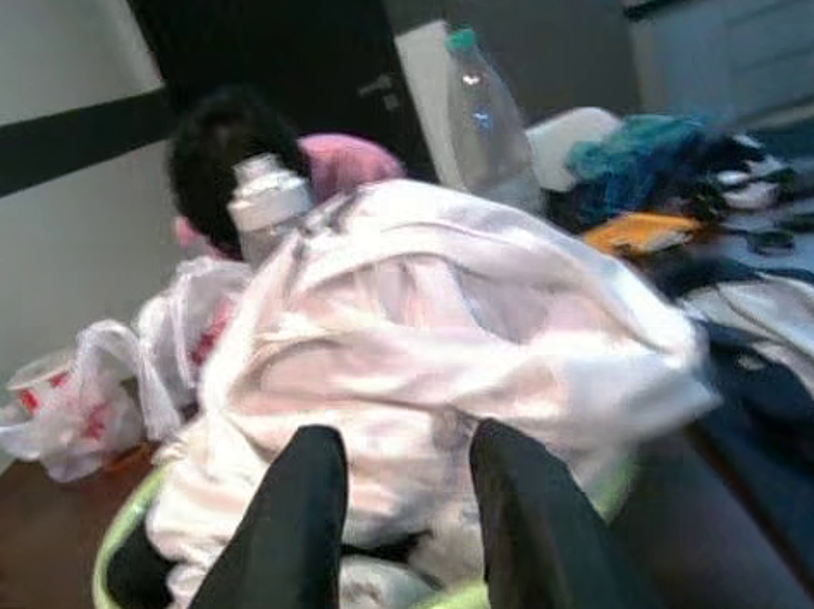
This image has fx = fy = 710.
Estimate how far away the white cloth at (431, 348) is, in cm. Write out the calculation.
Real size ≈ 23.5 cm
Endpoints: (193, 423), (642, 282)
Apparent size = √((642 − 193)² + (423 − 282)²) = 471 px
Distance from the camera = focal length × real size ÷ apparent size = 710 × 23.5 ÷ 471 = 35.4 cm
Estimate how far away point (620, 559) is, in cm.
7.1
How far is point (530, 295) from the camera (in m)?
0.330
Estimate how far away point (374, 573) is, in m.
0.258
